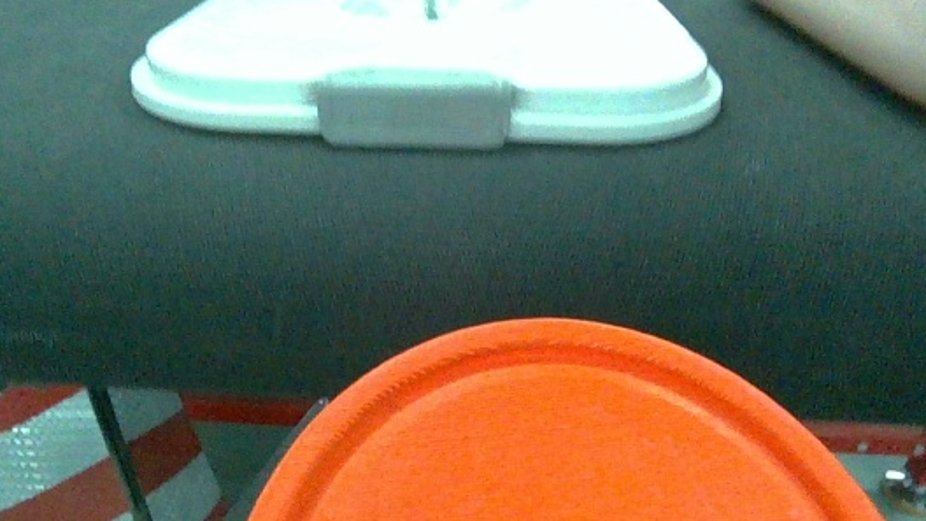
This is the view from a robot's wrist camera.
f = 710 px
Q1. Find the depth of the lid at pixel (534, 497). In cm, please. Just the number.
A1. 6.3

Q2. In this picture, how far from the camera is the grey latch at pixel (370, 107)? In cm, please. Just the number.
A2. 24.4

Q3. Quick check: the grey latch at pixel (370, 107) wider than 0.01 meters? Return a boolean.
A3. True

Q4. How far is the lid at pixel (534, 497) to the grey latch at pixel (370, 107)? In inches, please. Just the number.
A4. 7.8

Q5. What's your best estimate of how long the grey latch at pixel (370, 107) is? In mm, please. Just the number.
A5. 66

